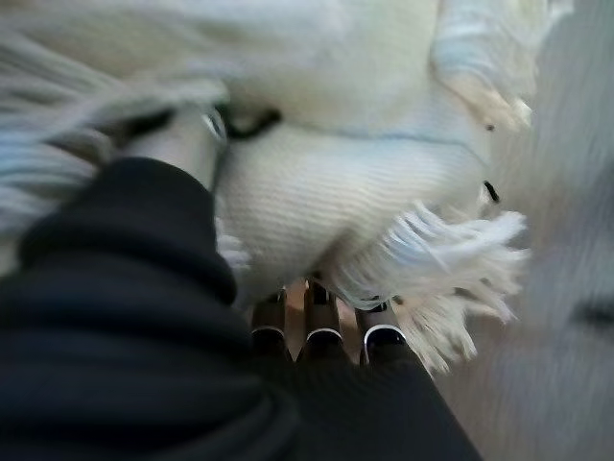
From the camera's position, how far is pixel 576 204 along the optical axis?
22.5cm

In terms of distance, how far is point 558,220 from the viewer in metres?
0.227

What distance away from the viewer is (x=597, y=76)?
22.9 centimetres

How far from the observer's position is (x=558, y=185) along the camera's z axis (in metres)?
0.229

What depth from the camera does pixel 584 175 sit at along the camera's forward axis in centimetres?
22.6

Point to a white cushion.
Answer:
(336, 181)

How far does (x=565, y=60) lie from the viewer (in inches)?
9.34
